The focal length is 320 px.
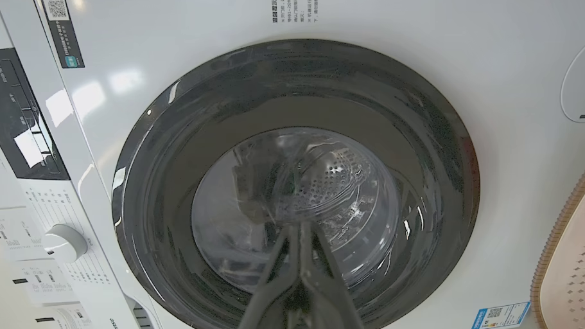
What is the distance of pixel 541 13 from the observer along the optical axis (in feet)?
1.275

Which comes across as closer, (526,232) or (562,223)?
(562,223)

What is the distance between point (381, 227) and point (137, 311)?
47.0 cm

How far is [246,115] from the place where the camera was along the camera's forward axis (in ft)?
1.304

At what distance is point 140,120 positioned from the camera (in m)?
0.390

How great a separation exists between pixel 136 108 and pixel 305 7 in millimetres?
237

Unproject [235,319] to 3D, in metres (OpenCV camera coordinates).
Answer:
(-0.101, 0.271, 0.523)

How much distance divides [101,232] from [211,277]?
0.185 meters

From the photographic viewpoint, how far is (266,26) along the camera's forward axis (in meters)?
0.372

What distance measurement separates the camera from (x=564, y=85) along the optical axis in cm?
42.0

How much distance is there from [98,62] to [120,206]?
18.0cm

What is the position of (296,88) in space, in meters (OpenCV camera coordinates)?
(0.005, -0.089, 0.386)

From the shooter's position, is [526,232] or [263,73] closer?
[263,73]

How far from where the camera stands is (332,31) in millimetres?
377

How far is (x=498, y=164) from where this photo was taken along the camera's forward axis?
0.455 meters

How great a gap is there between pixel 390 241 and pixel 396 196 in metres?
0.082

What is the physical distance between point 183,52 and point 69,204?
0.298 metres

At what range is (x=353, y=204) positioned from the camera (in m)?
0.503

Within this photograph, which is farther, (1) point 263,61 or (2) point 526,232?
(2) point 526,232

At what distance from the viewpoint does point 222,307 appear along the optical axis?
1.700ft

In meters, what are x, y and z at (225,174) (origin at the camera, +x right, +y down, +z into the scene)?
(-0.099, 0.015, 0.466)
